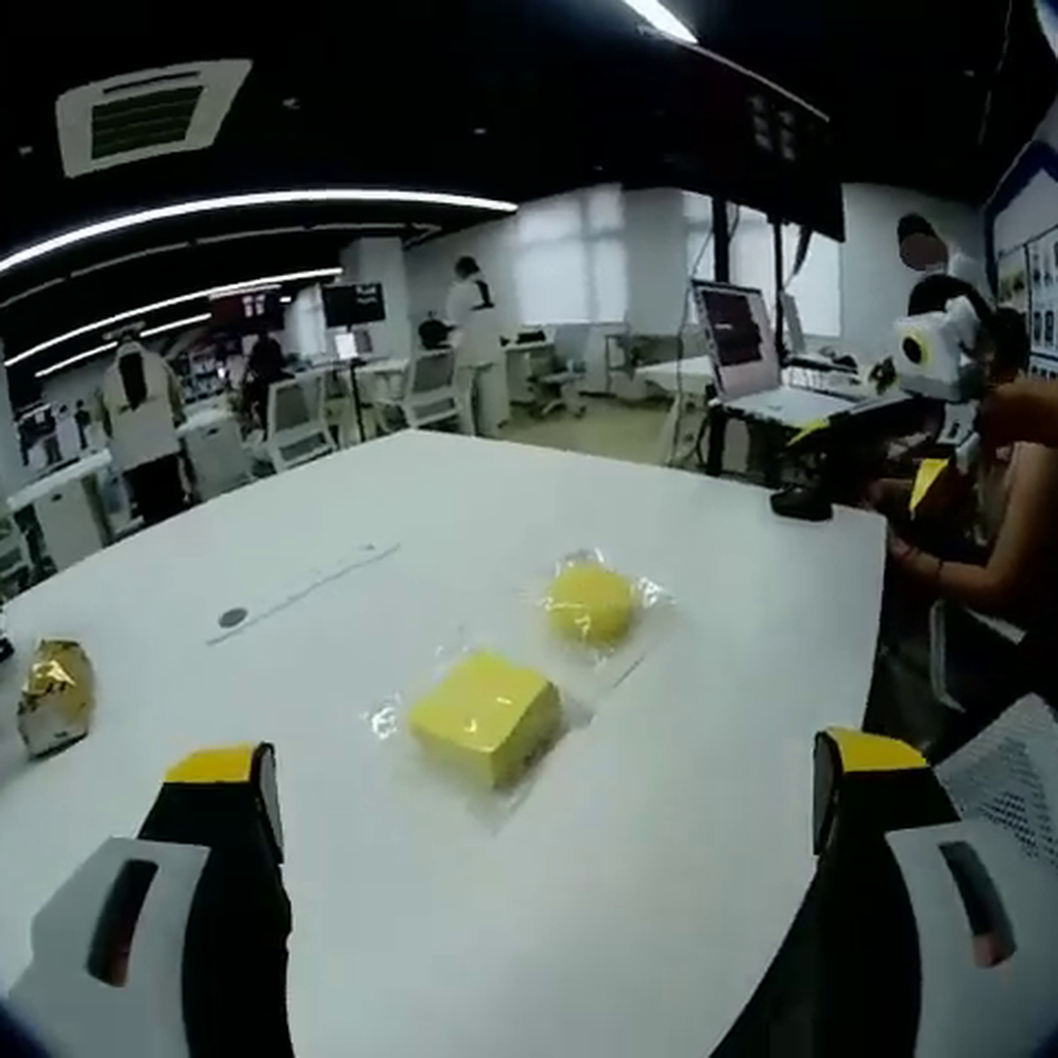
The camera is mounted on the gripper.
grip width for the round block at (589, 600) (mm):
84
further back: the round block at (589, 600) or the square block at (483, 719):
round block
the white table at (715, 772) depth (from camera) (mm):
272
